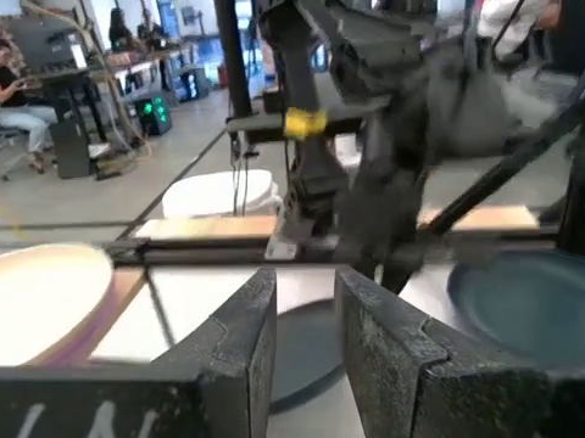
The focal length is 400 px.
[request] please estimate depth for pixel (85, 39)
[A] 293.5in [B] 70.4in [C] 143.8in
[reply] [C]
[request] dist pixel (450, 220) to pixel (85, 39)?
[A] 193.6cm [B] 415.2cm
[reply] [B]
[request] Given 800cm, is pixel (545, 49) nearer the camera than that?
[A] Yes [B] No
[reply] [A]
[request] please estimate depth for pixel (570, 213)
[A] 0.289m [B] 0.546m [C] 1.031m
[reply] [B]
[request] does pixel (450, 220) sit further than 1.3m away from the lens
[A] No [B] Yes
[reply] [A]
